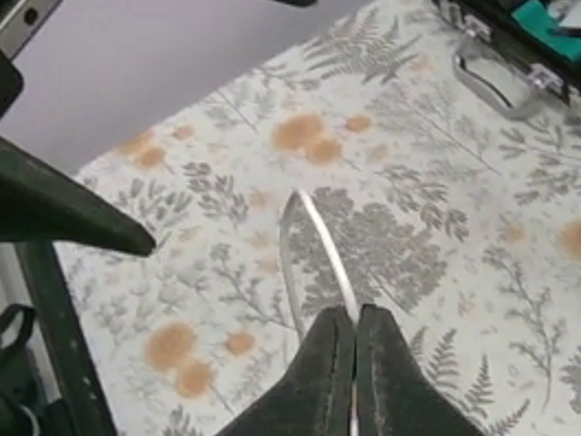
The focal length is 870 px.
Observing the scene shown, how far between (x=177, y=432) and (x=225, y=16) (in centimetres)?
43.3

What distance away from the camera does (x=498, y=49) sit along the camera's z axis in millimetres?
702

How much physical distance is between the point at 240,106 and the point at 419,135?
189 mm

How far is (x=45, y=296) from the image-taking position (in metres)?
0.720

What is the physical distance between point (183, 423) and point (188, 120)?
0.327m

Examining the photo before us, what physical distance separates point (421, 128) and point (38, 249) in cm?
34.5

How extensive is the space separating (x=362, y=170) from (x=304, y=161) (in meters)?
0.055

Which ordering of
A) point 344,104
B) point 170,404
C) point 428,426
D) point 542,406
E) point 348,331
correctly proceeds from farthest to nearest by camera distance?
point 344,104 → point 170,404 → point 542,406 → point 348,331 → point 428,426

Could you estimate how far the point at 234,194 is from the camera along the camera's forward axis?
0.719 metres

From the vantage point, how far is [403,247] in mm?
616

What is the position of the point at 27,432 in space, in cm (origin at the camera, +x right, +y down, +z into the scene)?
(-17.3, 14.2, 58.9)

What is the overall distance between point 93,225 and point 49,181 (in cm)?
1.6

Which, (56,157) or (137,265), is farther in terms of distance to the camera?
(56,157)

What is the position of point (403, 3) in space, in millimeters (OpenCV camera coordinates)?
(109, -205, 820)

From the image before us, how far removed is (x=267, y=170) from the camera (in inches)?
28.57

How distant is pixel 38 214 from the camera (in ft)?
0.780

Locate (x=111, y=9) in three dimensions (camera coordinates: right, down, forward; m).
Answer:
(-0.162, -0.189, 0.802)

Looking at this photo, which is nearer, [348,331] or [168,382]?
[348,331]

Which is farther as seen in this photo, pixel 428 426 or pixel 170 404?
pixel 170 404

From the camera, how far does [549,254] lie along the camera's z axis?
22.26 inches

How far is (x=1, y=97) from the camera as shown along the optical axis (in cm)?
27.8

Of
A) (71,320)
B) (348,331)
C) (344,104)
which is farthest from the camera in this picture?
(344,104)

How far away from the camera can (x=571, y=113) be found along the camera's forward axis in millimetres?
644
